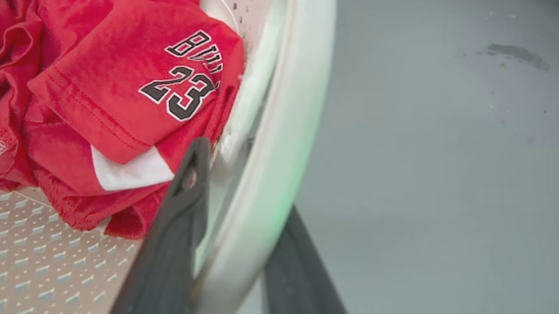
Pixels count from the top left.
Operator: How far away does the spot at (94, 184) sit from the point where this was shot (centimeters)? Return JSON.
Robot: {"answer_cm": 18.7}
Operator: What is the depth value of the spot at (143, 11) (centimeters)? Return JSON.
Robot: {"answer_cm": 19.0}
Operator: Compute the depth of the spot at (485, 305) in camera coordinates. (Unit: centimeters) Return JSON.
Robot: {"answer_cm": 27.2}
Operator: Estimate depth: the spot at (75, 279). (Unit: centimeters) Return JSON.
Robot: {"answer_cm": 16.4}
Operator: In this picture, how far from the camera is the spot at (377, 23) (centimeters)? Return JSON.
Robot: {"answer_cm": 25.9}
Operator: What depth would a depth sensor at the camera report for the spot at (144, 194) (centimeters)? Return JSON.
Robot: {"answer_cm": 19.4}
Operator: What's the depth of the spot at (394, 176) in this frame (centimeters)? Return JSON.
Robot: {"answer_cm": 26.5}
